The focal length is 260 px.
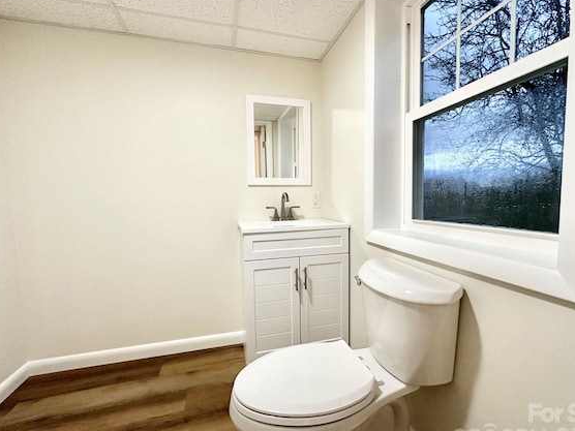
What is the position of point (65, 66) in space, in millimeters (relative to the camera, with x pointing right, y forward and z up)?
(-1354, 1723, 917)

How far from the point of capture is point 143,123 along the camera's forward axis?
1839 millimetres

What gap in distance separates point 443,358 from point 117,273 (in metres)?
1.95

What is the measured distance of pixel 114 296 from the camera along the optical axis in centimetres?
186

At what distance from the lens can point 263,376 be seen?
3.03 ft

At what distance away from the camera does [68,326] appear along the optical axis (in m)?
1.81

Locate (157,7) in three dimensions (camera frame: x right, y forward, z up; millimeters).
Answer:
(-716, 1528, 1160)

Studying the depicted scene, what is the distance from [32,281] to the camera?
5.77ft

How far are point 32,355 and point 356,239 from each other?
216cm

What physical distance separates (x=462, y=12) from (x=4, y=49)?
7.99ft

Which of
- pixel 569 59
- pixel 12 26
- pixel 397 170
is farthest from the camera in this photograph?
pixel 12 26

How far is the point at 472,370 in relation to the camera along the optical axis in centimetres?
84

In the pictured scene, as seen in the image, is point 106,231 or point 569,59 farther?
point 106,231

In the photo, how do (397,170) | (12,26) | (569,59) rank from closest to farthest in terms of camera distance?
(569,59) → (397,170) → (12,26)

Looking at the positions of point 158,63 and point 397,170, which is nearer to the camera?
point 397,170

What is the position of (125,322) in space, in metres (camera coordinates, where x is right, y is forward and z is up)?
(-1.09, 1.88, -0.73)

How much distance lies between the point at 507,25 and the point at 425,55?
0.42 m

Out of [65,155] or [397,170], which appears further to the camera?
[65,155]

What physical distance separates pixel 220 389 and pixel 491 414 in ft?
4.32

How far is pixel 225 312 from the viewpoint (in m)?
2.02

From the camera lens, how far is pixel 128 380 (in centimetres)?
166

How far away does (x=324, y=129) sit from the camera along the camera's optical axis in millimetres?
2056

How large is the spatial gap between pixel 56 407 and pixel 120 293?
63cm
